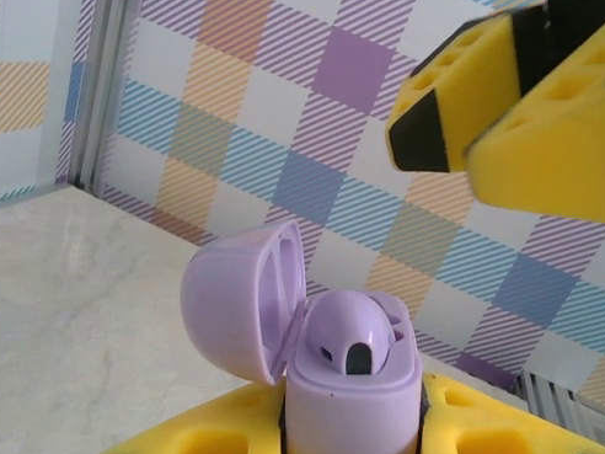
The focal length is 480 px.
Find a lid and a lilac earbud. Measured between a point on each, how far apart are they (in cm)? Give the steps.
Lid: at (245, 283), depth: about 6.9 cm
Lilac earbud: at (351, 334), depth: about 6.6 cm
Offset across the image: about 1.6 cm
Depth offset = 6.9 - 6.6 = 0.3 cm
Distance = sqrt(offset across the image^2 + depth offset^2) = sqrt(1.6^2 + 0.3^2) = 1.6 cm
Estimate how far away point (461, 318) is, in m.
0.710
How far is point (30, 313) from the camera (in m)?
0.459
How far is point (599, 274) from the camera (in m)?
0.651
